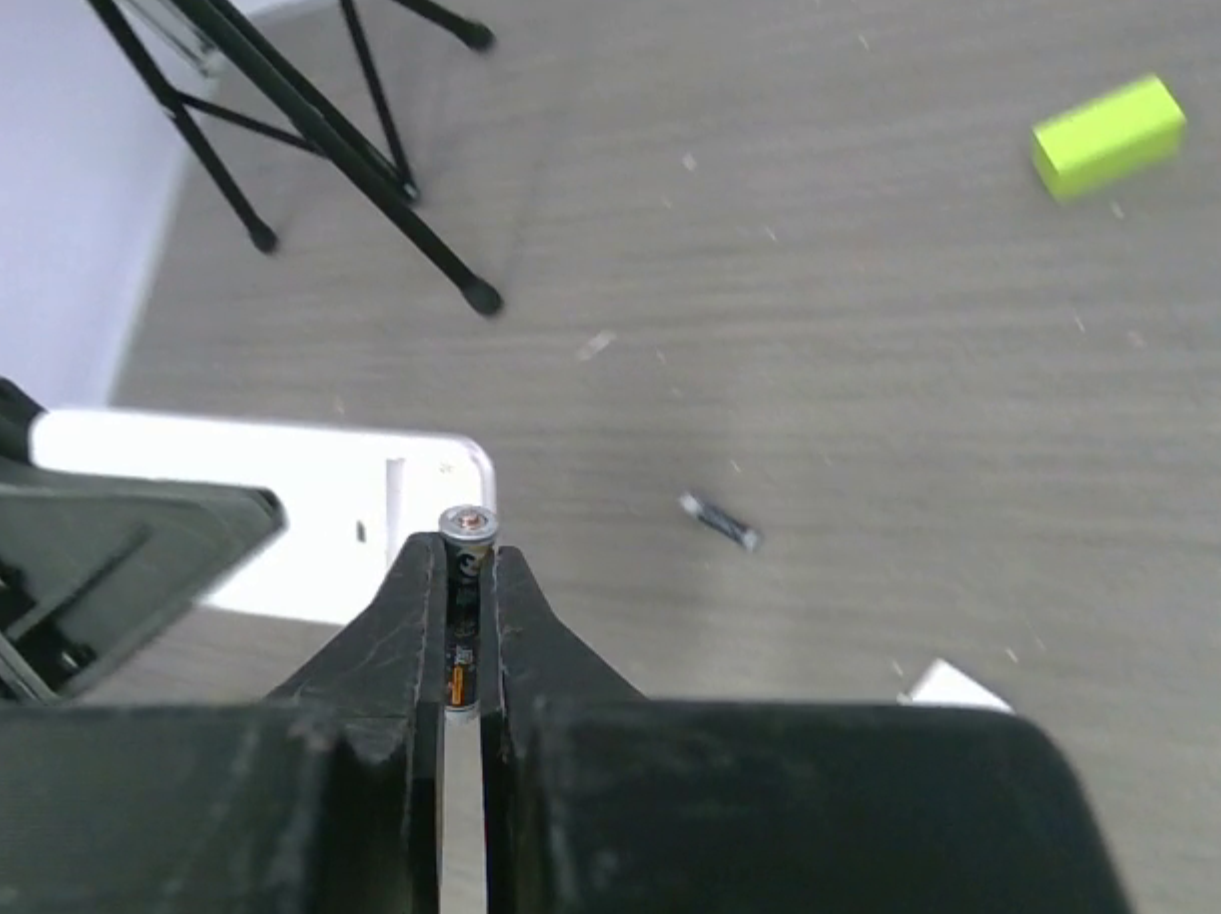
1. Looking at the picture, what's the actual width of the lime-green block at 1113,135? Answer in a sentence.
The lime-green block at 1113,135 is roughly 1.5 inches across.
2. Depth-wise, the stand at 323,137 or the battery at 477,537: which comes first? Answer in a sentence.
Depth-wise, of the stand at 323,137 and the battery at 477,537, the nearer is the battery.
3. How far from the camera would you say the lime-green block at 1113,135 is? Answer in a sentence.
The lime-green block at 1113,135 is at a depth of 14.9 inches.
